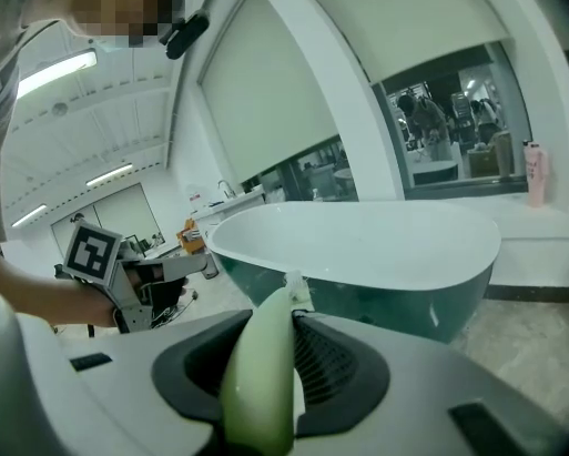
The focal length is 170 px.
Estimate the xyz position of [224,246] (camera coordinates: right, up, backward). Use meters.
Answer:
(-0.326, -0.104, -0.873)

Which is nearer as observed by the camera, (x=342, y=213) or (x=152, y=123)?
(x=342, y=213)

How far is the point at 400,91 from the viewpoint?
0.74 metres

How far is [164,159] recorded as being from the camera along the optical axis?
3.95m

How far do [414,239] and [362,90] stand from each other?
28.02 inches

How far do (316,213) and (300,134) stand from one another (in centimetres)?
58.7

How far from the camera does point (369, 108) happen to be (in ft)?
2.06

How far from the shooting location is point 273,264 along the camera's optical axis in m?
0.49

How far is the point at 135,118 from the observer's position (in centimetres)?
197.5

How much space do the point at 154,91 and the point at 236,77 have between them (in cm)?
141.4

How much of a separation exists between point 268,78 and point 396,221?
4.338ft

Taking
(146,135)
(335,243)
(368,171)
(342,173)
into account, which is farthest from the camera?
(146,135)

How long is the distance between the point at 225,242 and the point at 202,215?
2.200 ft

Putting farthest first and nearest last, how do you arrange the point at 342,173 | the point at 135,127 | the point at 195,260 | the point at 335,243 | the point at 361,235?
the point at 135,127
the point at 342,173
the point at 335,243
the point at 361,235
the point at 195,260

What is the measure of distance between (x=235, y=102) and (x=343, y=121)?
49.20 inches

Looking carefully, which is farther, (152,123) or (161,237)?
(161,237)

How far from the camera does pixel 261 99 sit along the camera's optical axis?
1180 millimetres

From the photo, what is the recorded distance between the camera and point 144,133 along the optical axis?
8.392ft

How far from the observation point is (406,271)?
28.41 inches

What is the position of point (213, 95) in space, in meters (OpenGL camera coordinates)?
(-0.827, 1.595, -1.594)

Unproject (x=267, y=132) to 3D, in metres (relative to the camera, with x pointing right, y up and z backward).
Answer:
(-0.133, 0.817, -1.312)

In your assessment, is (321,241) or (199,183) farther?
(199,183)

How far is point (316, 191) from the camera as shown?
118.0cm
